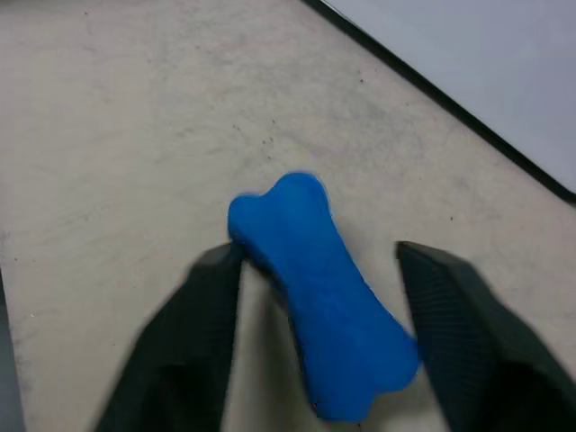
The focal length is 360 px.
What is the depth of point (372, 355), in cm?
9.4
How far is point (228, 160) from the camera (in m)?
0.150
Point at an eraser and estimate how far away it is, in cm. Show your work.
Position in the image: (324, 307)
Endpoints: (272, 187), (374, 396)
Span in pixels = √((374 - 272)² + (396 - 187)²) = 233 px
Real span ≈ 6.8 cm
Distance = focal length × real span / span in pixels = 360 × 6.8 / 233 = 10.5 cm
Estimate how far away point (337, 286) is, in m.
0.102
